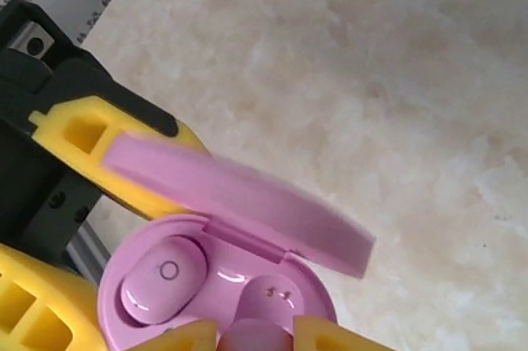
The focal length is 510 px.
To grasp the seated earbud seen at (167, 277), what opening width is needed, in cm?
About 1.4 centimeters, judging by the image.
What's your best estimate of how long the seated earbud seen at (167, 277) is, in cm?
That's around 2.2 centimeters.
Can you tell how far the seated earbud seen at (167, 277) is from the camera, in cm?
Roughly 11.8 centimeters from the viewpoint.
